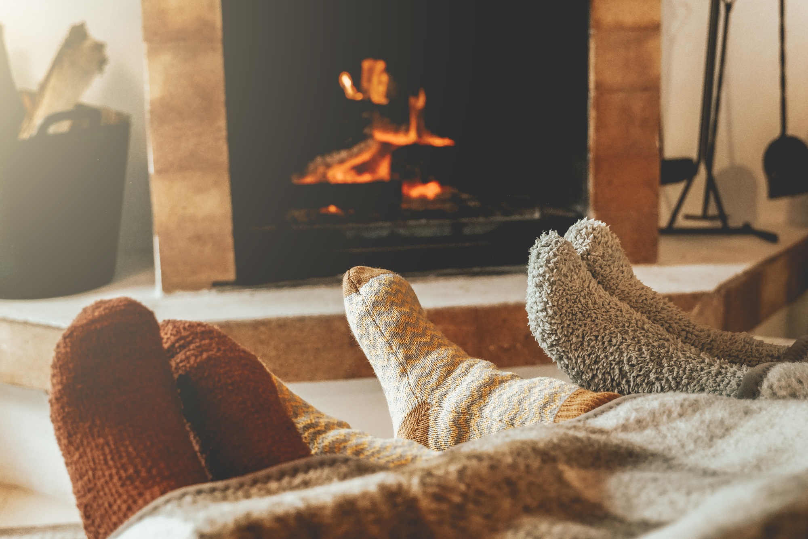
[request] 15cm of clearance, enough for the gray fuzzy sock @ [611, 333]? Reply YES or NO.
[reply] YES
[request] Which is at a greater distance from the camera, the yellow and gray striped sock @ [444, 370] or the ribbed sock cuff @ [582, 403]?
[reply] the yellow and gray striped sock
